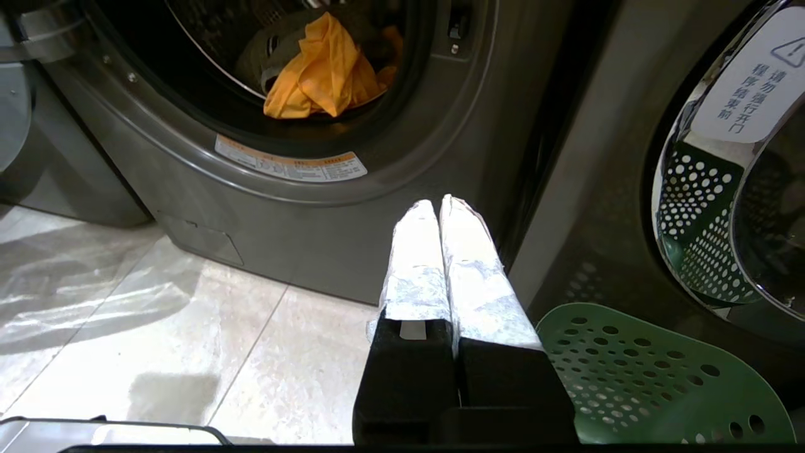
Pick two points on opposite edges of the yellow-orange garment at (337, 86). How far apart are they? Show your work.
Real span ≈ 12.4 cm
Edge pixels: (291, 60), (366, 102)
Span in the image = √((366 - 291)² + (102 - 60)²) = 86 px
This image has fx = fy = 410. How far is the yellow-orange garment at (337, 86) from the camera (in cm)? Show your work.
Distance from the camera = focal length · real span / span in the image = 410 · 12.4 / 86 = 59.1 cm
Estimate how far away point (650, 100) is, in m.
0.346
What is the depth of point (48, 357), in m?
0.747
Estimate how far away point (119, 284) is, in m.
0.846
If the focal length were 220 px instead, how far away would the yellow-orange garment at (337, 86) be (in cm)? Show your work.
Distance from the camera = focal length · real span / span in the image = 220 · 12.4 / 86 = 31.7 cm
